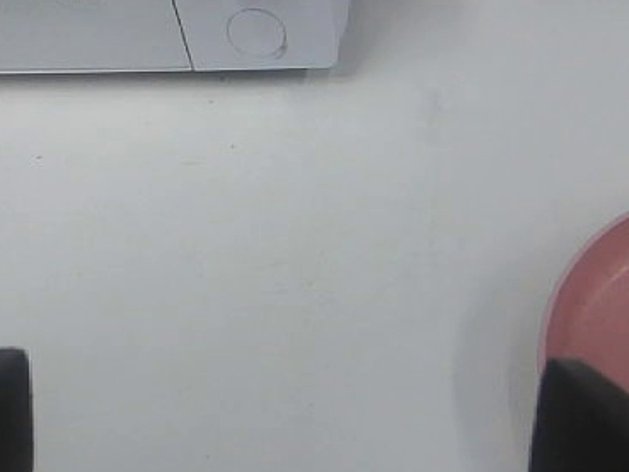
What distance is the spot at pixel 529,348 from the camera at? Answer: 15.5 inches
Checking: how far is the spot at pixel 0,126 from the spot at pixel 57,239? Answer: 4.6 inches
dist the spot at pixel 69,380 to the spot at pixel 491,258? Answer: 8.6 inches
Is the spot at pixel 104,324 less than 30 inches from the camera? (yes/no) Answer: yes
